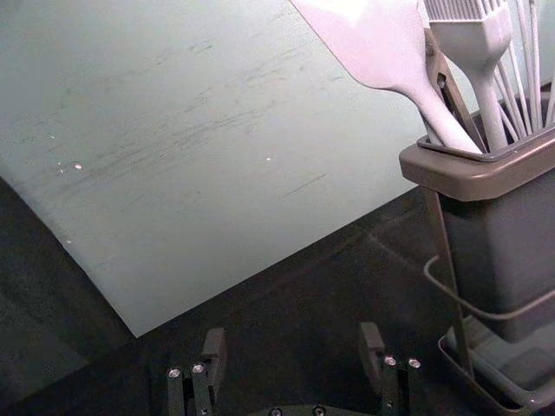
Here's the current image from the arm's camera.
pixel (x=198, y=244) depth from viewpoint (centimetres) = 71.1
pixel (x=186, y=224) depth from viewpoint (centimetres) = 68.8
pixel (x=373, y=205) depth from viewpoint (centimetres) = 83.1
pixel (x=121, y=174) depth from viewpoint (centimetres) = 62.0
